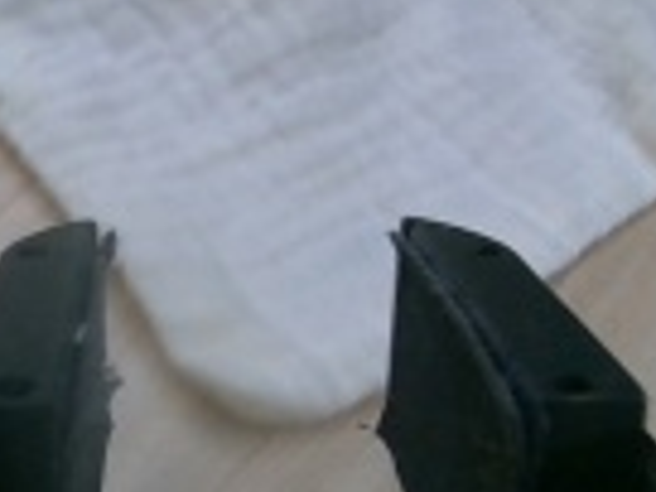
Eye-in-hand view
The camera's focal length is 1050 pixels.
1. Say the depth of the point at column 127, row 238. Use m. Leave out the unit.
0.174
2. Could you check if the point at column 306, row 383 is closer to the camera than 0.3 metres? Yes or no?
yes
3. Looking at this photo, what's the depth of the point at column 610, row 383 (m)? Leave out the unit.
0.080
4. What depth does the camera see the point at column 590, row 306 at (m)? Leave out the unit.
0.197
